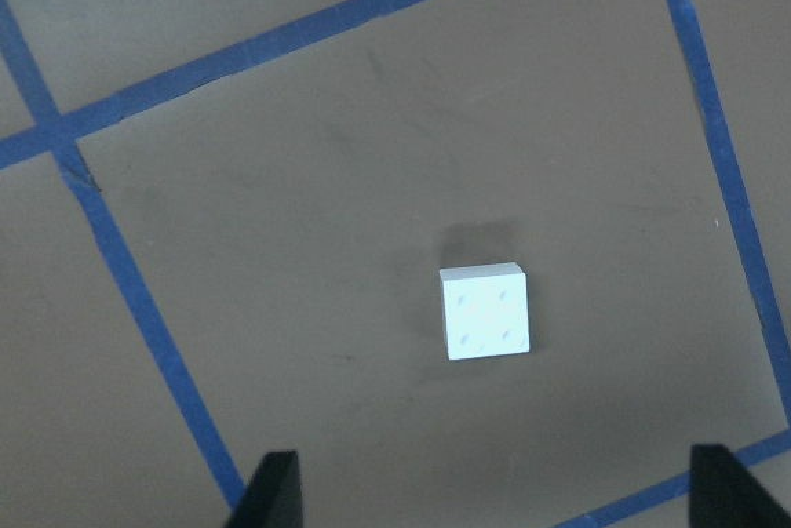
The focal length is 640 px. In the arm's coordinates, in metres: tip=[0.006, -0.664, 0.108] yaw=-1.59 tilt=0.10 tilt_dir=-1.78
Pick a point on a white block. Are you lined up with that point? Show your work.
White block: pixel (485, 297)
Spot straight below the gripper: (452, 354)
Error right in the picture ≈ 0.013 m
Error up in the picture ≈ 0.022 m
Picture right, in the arm's axes = (cos(yaw), sin(yaw)) = (cos(-1.59), sin(-1.59)) = (-0.019, -1.000)
Picture up, in the arm's axes = (-sin(yaw), cos(yaw)) = (1.000, -0.019)
Move = error right × picture right + error up × picture up = 0.013 × (-0.019, -1.000) + 0.022 × (1.000, -0.019) = (0.022, -0.013) m
New position = tip + move = (0.006, -0.664) + (0.022, -0.013) = (0.028, -0.677) m
Distance to move = √(0.022² + (-0.013)²) = 0.026 m
Lined up (within 0.02 m)? 0.026 ≥ 0.02, so no
